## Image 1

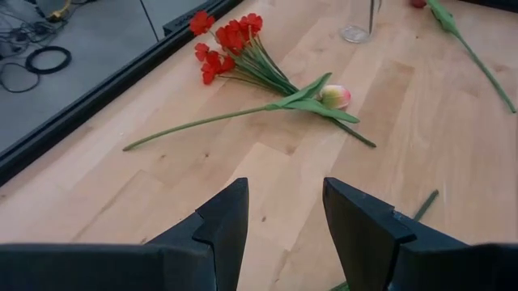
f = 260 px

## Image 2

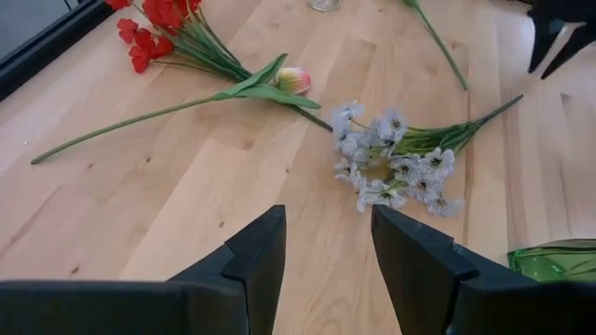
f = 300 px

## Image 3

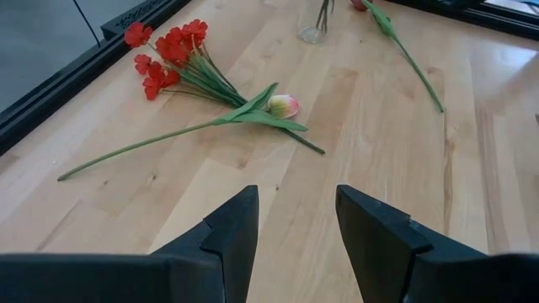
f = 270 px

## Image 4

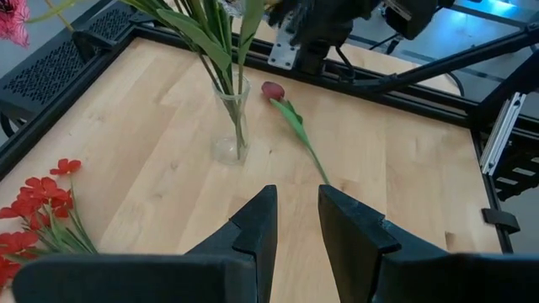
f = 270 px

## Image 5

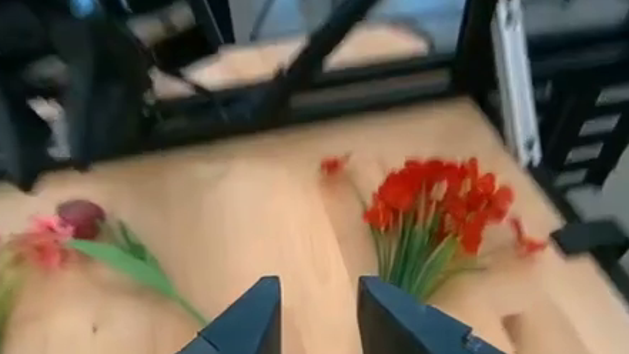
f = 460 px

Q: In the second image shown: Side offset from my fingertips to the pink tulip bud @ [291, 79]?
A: Taken left-right from the claw, the pink tulip bud @ [291, 79] is located 2.1 centimetres left.
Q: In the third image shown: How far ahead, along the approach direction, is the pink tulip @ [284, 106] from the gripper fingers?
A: The approach depth from the fingertips to the pink tulip @ [284, 106] is about 25.4 centimetres.
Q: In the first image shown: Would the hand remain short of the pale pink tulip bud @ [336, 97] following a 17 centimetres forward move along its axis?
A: Yes.
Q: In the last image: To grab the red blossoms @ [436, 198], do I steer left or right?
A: To bring the tool in line with the red blossoms @ [436, 198], nudge it right.
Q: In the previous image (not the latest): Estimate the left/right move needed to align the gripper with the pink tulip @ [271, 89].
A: Compared with the fingertips, the pink tulip @ [271, 89] sits off to the side by 1.2 centimetres left.
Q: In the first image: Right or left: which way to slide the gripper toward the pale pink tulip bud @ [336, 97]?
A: To center on the pale pink tulip bud @ [336, 97], the arm must translate right.
